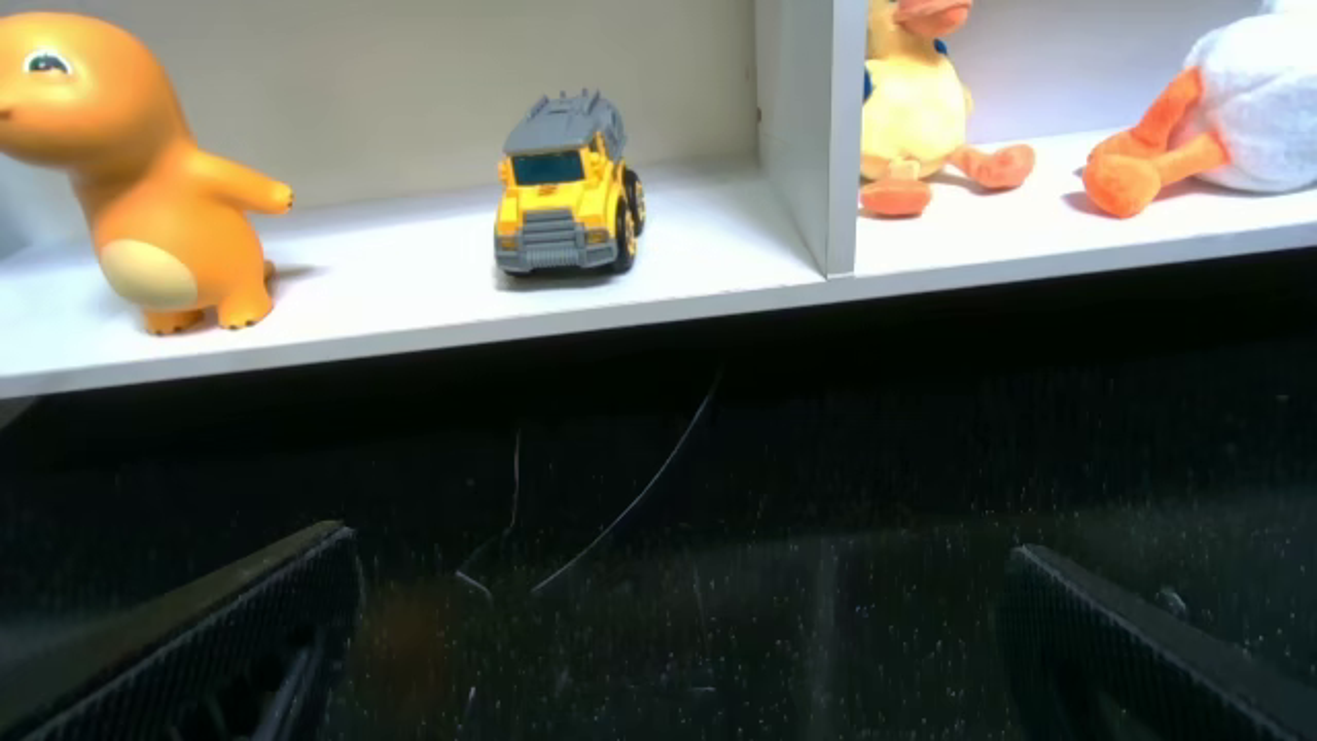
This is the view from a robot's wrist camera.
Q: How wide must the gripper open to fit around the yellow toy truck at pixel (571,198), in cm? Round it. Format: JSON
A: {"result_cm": 7}
